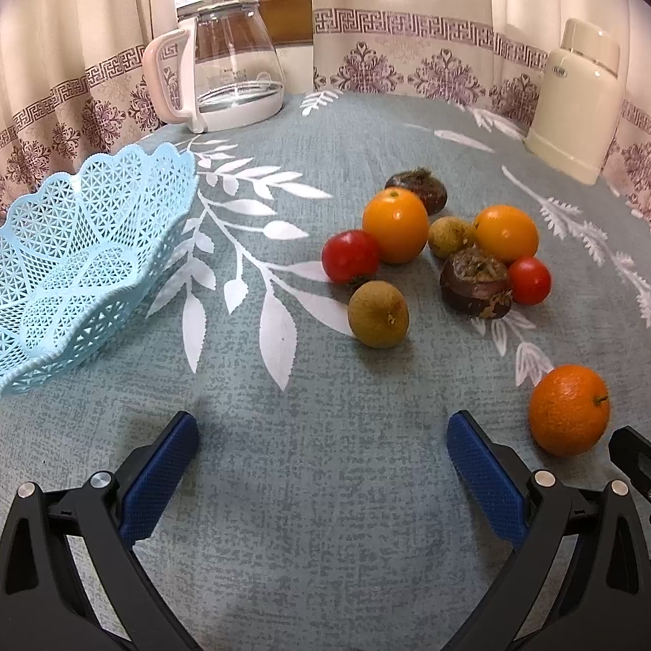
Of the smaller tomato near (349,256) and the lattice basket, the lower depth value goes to the smaller tomato.
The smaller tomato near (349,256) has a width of 1.1 in.
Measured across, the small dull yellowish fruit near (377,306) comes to 1.0 in.
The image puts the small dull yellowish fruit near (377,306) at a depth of 4.8 in.
